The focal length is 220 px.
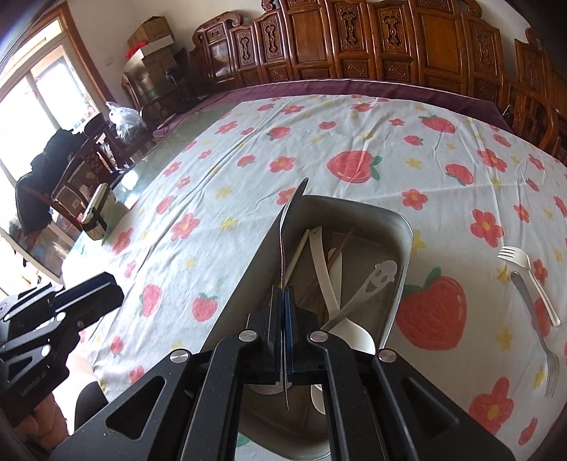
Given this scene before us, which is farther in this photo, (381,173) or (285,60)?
(285,60)

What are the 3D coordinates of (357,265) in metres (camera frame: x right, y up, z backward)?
(0.075, -0.026, -0.210)

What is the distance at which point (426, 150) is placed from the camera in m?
0.278

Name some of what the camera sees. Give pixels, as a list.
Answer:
- face cutout (375, 280)
- metal tray (404, 248)

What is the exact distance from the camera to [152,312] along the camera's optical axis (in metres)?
0.246

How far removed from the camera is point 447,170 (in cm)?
24.6

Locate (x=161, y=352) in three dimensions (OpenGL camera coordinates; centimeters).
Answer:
(-14.6, -13.7, -20.9)

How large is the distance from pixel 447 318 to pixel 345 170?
23.4 cm

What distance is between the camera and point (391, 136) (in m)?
0.320

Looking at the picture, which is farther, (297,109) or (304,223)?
(297,109)

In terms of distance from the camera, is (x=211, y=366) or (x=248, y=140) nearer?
(x=211, y=366)

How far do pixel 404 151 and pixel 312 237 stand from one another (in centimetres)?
22.2

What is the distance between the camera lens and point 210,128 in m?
0.563

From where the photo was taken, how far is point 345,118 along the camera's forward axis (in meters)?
0.388

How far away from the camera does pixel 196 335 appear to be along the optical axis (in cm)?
21.3

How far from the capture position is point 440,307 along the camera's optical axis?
16.0cm

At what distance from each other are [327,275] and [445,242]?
14.3cm

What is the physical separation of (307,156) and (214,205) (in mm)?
169
